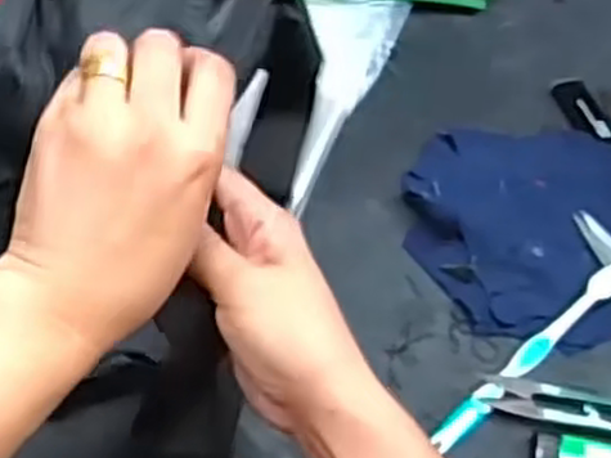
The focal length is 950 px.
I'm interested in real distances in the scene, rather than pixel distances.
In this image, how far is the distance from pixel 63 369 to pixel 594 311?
36.9 cm

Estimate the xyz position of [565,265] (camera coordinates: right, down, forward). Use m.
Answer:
(0.159, 0.023, 0.606)

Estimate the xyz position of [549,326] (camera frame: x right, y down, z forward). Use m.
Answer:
(0.143, 0.057, 0.576)

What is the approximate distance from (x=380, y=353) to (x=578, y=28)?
33.2 cm

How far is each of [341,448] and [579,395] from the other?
0.229 metres

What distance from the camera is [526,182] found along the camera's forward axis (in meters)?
0.639

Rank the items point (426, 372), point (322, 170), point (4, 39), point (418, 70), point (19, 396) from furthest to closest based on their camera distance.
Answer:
point (418, 70) → point (322, 170) → point (426, 372) → point (4, 39) → point (19, 396)

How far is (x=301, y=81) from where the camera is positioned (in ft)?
1.778

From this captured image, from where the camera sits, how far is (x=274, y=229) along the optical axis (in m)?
0.397

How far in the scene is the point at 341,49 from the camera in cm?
67.5

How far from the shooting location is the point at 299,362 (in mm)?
371

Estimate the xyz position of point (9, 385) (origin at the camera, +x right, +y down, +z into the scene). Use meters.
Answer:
(-0.100, 0.053, 0.313)

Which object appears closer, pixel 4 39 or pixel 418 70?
pixel 4 39

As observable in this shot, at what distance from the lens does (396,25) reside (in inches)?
27.99

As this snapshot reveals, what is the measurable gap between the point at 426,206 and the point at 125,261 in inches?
11.93

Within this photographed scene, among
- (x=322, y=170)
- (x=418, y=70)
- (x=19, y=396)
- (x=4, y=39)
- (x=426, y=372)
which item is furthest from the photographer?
(x=418, y=70)

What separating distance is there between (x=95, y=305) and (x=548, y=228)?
1.209ft

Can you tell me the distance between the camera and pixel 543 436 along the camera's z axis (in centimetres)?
53.6

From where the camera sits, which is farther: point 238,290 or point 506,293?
point 506,293

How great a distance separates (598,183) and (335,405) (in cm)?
34.5

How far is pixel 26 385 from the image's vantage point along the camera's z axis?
1.045ft

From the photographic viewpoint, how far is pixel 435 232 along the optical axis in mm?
612

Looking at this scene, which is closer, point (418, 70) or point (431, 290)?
point (431, 290)
